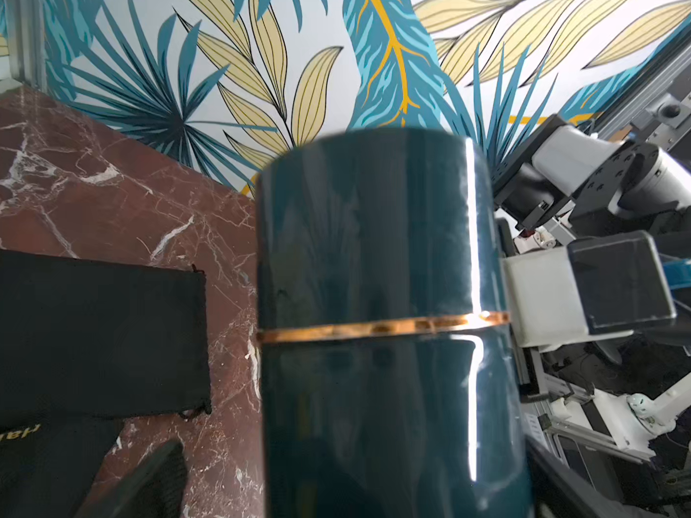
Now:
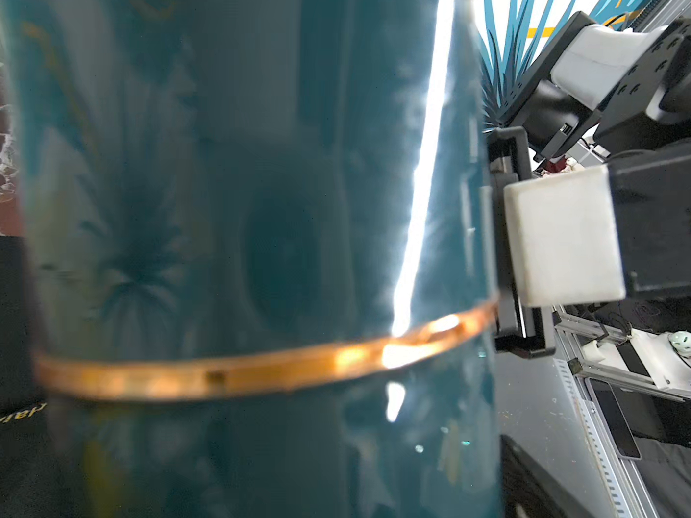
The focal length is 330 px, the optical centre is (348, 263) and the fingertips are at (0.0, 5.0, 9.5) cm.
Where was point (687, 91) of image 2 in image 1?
[638, 195]
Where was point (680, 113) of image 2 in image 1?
[633, 212]
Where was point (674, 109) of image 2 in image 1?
[629, 208]
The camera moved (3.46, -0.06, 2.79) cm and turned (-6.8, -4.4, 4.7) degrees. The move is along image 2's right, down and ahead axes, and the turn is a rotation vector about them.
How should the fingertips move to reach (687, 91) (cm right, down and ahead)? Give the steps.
Same point in image 1: (638, 195)
Lens distortion: small, but non-square pixels can throw off triangulation
Depth ≈ 17.8 cm
Right of the camera ≈ 18.4 cm
Down from the camera ≈ -8.7 cm
From the fingertips = (right, down, depth) - fingertips = (18.4, -8.7, 17.8) - (0.0, 5.0, 9.5) = (18.4, -13.7, 8.3) cm
Between the fingers? no
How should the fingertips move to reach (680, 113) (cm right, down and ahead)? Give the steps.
Same point in image 1: (633, 212)
Lens distortion: small, but non-square pixels can throw off triangulation
Depth ≈ 17.8 cm
Right of the camera ≈ 18.0 cm
Down from the camera ≈ -7.6 cm
From the fingertips = (right, down, depth) - fingertips = (18.0, -7.6, 17.8) - (0.0, 5.0, 9.5) = (18.0, -12.6, 8.3) cm
Between the fingers? no
